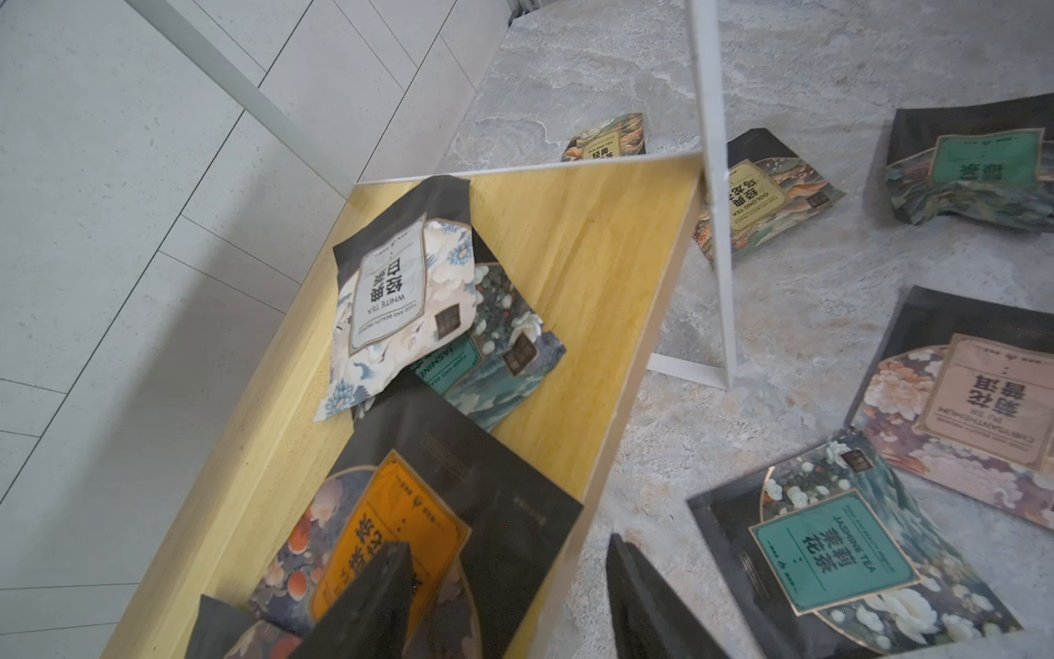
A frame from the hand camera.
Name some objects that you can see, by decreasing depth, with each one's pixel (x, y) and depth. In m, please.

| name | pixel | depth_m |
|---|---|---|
| green label tea pouch | [623, 135] | 0.344 |
| green label tea pouch | [773, 190] | 0.252 |
| green label tea pouch | [823, 551] | 0.175 |
| green label tea pouch | [405, 285] | 0.142 |
| green label tea pouch | [506, 353] | 0.107 |
| green label tea pouch | [483, 529] | 0.089 |

